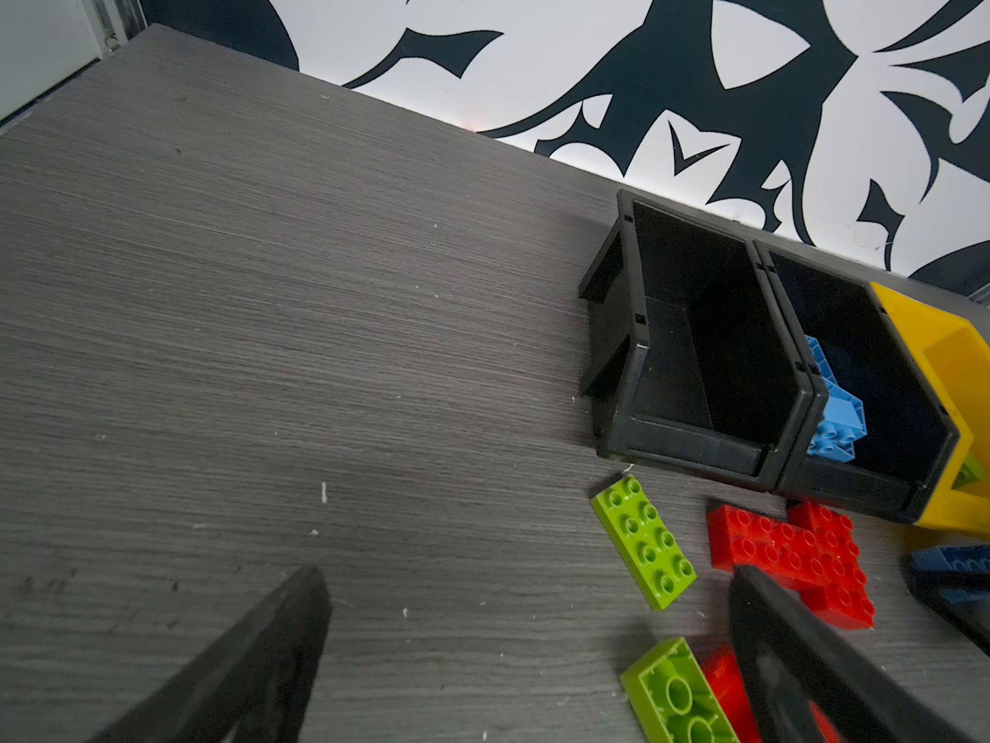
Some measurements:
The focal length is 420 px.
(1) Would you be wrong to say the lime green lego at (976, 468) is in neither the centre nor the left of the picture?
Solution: no
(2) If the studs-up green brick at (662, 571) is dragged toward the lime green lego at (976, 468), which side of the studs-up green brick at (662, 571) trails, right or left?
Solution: left
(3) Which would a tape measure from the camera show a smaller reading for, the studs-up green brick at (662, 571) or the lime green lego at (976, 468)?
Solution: the studs-up green brick
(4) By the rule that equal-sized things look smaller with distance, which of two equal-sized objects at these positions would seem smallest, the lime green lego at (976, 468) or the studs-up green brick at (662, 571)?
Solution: the lime green lego
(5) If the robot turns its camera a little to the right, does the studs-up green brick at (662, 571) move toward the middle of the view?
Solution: yes
